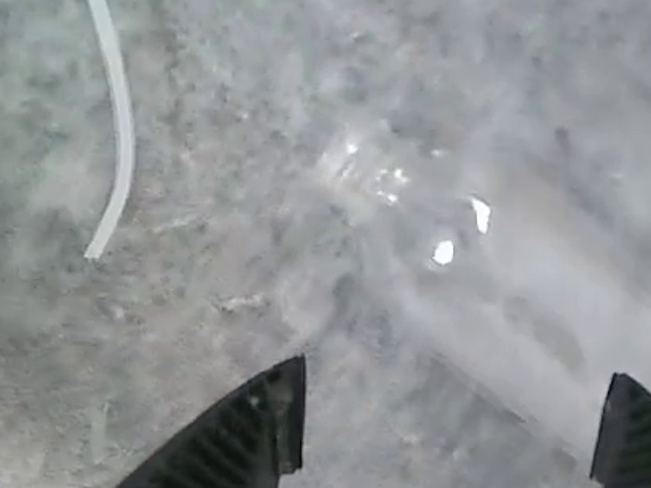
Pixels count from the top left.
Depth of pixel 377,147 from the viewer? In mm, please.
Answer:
160 mm
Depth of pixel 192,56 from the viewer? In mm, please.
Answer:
156 mm
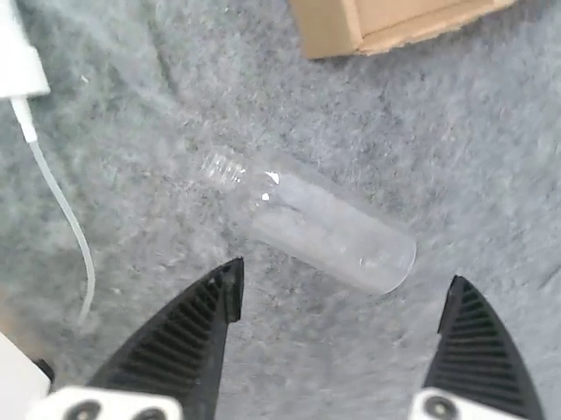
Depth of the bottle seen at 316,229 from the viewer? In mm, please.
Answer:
222 mm
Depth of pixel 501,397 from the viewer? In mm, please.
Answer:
77 mm
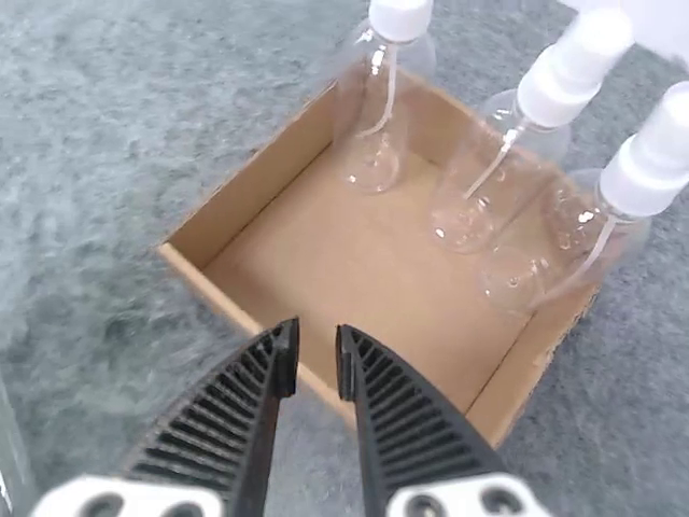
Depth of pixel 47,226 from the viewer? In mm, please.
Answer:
263 mm
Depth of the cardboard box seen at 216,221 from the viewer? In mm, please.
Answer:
236 mm
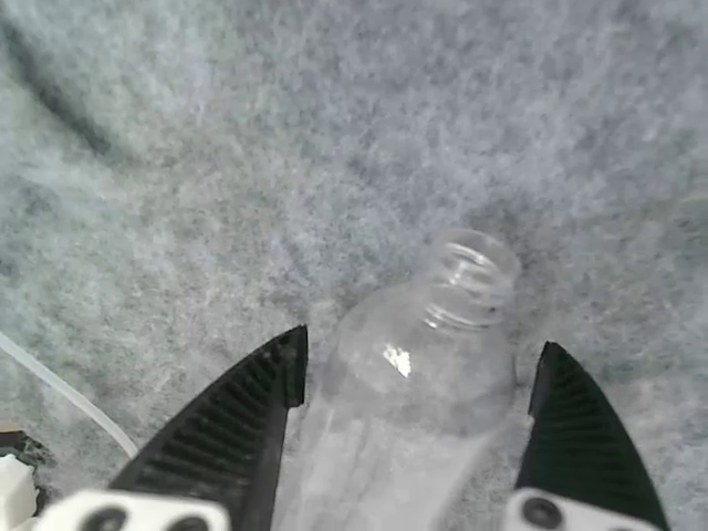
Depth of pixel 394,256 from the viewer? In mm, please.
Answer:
123 mm
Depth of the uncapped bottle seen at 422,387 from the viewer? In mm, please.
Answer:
131 mm
